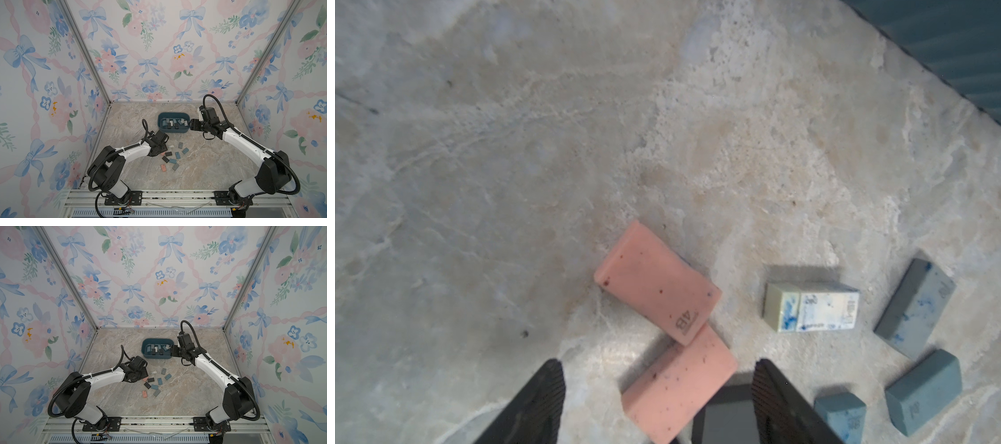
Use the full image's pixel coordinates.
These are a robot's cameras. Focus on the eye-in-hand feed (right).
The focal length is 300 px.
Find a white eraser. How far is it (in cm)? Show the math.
Location: (812, 306)
Endpoints: (763, 306), (858, 308)
Span in the image = sqrt((858 - 763)^2 + (308 - 306)^2) = 95 px
Real span ≈ 4.4 cm
Distance = focal length * real span / span in the image = 300 * 4.4 / 95 = 13.9 cm
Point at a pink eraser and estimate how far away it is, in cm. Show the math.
Location: (678, 392)
Endpoints: (638, 426), (722, 341)
Span in the image = sqrt((722 - 638)^2 + (426 - 341)^2) = 120 px
Real span ≈ 4.4 cm
Distance = focal length * real span / span in the image = 300 * 4.4 / 120 = 11.0 cm
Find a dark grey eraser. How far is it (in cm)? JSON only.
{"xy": [726, 426], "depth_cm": 12.6}
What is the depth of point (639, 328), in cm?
11.9
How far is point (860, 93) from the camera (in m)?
0.136
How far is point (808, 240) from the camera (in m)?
0.137
